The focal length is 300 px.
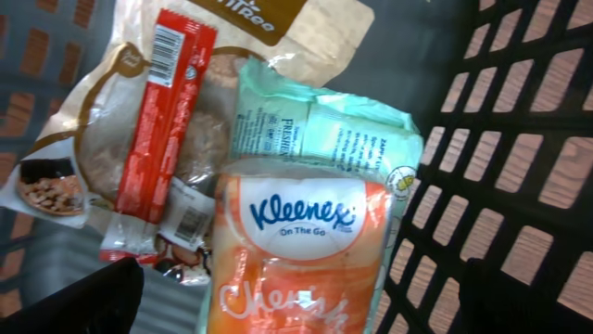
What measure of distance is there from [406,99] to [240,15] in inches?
4.97

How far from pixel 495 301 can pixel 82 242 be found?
10.23 inches

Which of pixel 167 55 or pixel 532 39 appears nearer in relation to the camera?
pixel 532 39

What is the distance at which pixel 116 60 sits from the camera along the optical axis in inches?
7.83

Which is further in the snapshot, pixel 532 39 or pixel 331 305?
pixel 532 39

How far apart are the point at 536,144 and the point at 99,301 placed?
0.162 meters

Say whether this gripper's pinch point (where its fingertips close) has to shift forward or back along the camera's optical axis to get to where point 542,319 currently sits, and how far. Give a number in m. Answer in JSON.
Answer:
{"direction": "back", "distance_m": 0.033}

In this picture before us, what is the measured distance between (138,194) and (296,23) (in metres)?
0.148

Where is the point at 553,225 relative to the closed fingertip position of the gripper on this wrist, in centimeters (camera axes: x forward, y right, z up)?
(1.0, 9.2, 1.3)

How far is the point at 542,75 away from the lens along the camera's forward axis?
131 millimetres

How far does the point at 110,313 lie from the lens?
8.1 centimetres

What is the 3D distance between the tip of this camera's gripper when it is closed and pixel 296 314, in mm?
13

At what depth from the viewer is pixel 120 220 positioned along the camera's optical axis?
18.9cm

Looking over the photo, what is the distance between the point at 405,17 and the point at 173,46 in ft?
0.510

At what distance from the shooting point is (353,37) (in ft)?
0.670

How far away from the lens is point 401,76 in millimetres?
214

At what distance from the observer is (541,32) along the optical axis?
0.457 ft

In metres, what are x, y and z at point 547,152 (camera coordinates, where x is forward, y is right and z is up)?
(0.118, 0.098, 0.006)

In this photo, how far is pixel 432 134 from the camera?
0.201 meters

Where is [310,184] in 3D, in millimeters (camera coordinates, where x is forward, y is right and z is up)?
(91, 4, -5)

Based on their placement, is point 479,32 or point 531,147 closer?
point 531,147

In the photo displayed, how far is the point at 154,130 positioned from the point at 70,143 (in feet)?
0.209

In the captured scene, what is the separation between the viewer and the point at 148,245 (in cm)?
19.3

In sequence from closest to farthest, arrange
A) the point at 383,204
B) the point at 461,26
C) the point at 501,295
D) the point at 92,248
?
the point at 501,295 → the point at 383,204 → the point at 461,26 → the point at 92,248

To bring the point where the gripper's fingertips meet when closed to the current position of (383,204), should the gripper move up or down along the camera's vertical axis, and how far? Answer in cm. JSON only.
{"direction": "up", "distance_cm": 2.2}

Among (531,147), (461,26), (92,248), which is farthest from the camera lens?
(92,248)

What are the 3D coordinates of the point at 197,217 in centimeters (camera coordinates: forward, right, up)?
(19.8, -6.6, -3.3)
